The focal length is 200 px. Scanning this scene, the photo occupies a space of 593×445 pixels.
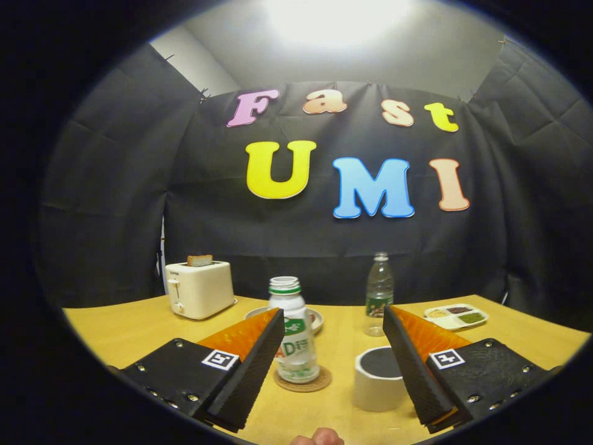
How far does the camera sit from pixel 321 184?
85.2 centimetres

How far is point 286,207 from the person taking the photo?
2.820ft

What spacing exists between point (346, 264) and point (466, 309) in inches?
19.54

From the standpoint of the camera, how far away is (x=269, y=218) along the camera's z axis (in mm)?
859

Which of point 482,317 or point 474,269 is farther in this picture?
point 474,269

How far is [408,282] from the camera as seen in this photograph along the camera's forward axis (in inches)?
27.97

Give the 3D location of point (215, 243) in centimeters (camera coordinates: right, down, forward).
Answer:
(-37.5, 10.6, 87.9)

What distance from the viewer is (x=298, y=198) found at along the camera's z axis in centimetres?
85.7

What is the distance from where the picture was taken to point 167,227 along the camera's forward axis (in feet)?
3.048

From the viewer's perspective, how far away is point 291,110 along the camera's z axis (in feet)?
3.139

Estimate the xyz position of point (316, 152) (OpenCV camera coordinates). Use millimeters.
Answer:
(81, -372, 885)

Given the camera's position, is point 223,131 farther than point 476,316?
Yes

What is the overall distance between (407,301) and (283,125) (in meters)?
1.128

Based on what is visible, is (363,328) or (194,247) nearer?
(363,328)

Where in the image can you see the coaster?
(311,387)

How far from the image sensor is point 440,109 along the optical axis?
78.7 centimetres

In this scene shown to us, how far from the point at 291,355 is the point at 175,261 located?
3.099 feet

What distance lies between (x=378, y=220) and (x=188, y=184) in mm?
952
